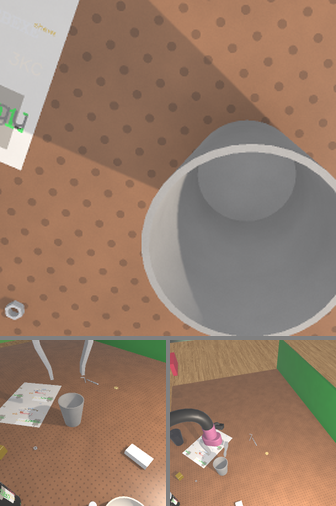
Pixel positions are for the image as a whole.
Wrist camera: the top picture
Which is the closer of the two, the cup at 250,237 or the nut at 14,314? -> It's the cup.
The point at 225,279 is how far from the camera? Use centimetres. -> Somewhere near 26.2cm.
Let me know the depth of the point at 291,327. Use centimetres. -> Roughly 22.5cm from the viewpoint.
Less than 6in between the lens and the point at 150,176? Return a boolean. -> false
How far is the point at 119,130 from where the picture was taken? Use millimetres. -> About 312mm from the camera.
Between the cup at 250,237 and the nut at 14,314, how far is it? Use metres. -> 0.158m
